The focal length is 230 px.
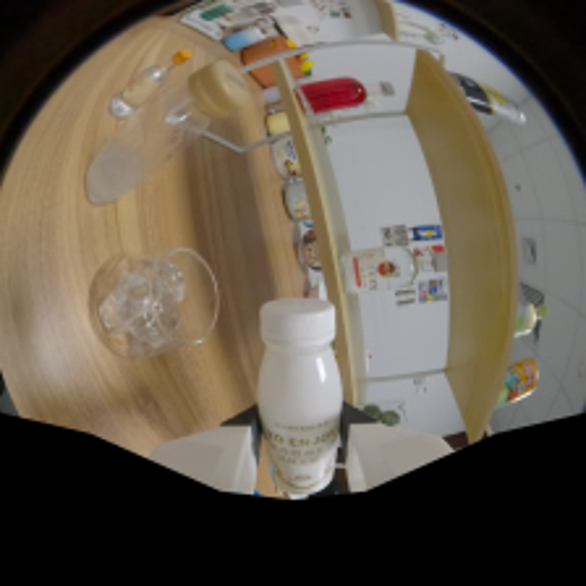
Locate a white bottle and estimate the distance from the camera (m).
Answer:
[299, 385], 0.094 m

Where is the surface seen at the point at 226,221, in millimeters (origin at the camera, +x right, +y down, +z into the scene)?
(-98, -108, 314)

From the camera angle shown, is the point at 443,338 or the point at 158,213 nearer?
the point at 158,213

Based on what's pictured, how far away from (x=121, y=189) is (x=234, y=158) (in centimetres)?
27.5

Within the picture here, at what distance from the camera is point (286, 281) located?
51.7cm

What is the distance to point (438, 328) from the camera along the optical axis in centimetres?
183.7

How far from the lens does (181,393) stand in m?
0.20

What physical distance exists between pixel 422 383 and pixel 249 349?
2359mm

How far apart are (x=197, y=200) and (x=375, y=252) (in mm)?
222

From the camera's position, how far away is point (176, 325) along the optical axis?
0.15 meters

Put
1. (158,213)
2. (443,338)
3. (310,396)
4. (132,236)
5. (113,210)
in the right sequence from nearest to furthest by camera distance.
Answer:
(310,396)
(113,210)
(132,236)
(158,213)
(443,338)

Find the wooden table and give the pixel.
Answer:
(79,236)

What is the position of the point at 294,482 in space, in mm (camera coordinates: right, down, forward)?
(1, 116, 104)

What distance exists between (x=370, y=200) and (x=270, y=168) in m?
1.54

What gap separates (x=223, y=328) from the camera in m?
0.28

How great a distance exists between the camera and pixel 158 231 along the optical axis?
195mm

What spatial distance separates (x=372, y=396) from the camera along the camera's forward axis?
221.4cm

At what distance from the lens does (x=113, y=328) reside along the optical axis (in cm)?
11.7

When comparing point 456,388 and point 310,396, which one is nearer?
point 310,396
